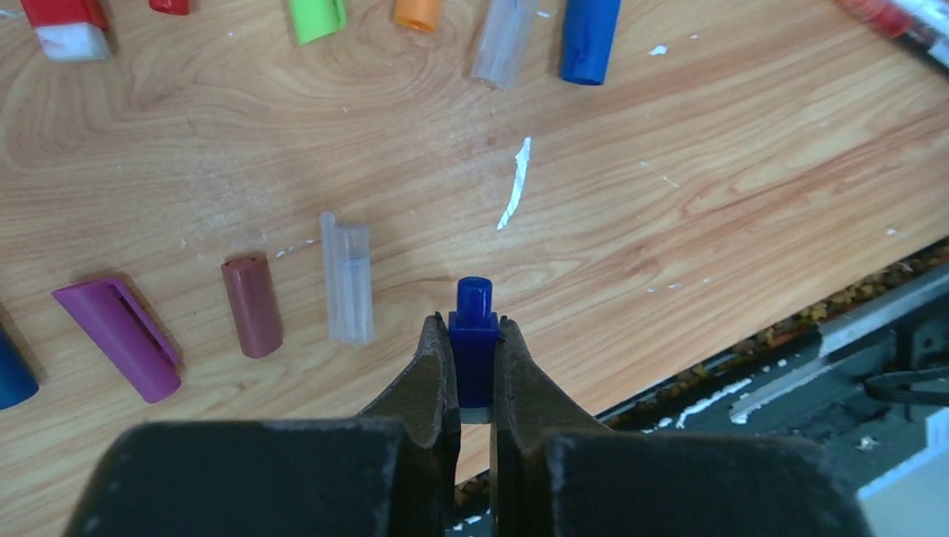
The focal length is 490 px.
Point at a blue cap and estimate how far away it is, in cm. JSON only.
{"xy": [584, 25], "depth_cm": 15.2}
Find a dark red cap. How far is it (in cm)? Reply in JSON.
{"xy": [249, 282], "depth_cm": 14.8}
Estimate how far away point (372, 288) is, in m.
0.168
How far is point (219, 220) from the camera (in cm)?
14.7
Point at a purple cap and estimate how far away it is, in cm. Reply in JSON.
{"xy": [100, 302], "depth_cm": 13.5}
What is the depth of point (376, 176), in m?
0.157
